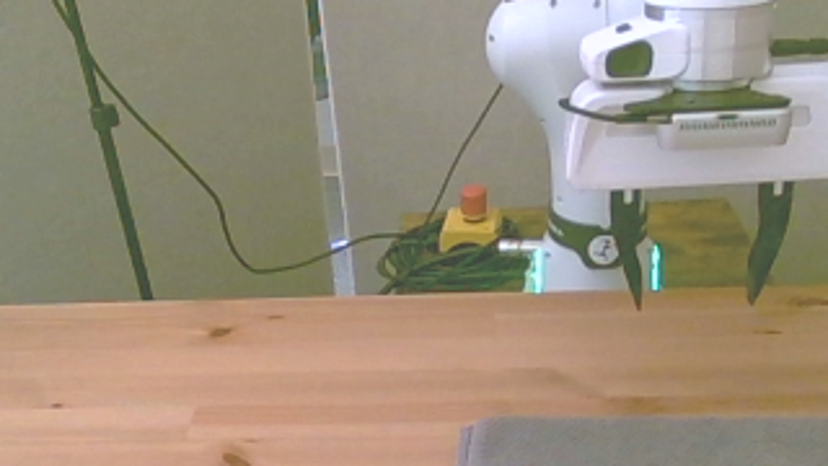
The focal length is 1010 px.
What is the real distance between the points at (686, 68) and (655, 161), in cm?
7.3
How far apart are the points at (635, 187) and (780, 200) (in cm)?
10.6
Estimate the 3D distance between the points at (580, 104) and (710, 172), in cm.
10.7
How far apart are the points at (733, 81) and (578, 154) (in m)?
0.113
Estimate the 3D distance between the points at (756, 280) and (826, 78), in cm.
15.4
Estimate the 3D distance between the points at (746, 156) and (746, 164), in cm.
0.6
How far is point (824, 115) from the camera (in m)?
0.698
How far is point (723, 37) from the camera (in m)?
0.650
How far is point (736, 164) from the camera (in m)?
0.716
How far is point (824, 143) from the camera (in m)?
0.708
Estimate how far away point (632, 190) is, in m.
0.733
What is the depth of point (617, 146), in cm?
71.1
